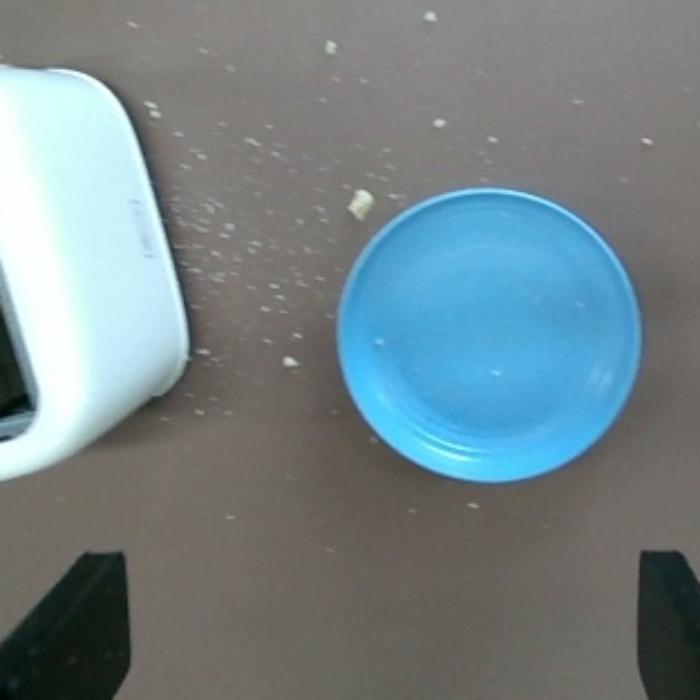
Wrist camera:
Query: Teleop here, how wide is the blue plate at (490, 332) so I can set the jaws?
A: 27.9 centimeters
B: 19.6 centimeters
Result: B
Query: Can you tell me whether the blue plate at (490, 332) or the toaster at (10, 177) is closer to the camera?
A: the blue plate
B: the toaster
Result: B
